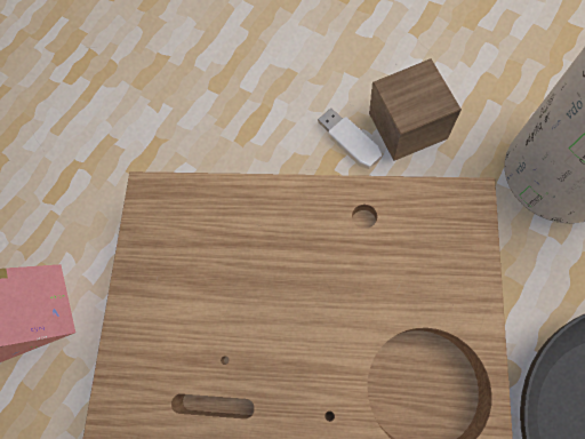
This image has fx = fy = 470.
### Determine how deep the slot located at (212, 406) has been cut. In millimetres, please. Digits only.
17

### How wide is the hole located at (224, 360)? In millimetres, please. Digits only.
4

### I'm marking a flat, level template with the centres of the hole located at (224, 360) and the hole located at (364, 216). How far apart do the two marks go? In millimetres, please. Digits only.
99

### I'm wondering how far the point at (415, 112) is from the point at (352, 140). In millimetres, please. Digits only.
46

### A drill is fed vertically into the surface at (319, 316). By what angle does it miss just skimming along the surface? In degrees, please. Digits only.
90

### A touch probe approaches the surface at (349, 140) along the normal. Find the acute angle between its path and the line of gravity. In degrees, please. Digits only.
1

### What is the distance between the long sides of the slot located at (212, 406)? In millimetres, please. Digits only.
9

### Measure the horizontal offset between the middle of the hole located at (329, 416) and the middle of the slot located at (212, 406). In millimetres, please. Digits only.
55

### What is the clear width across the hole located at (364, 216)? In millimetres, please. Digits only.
13

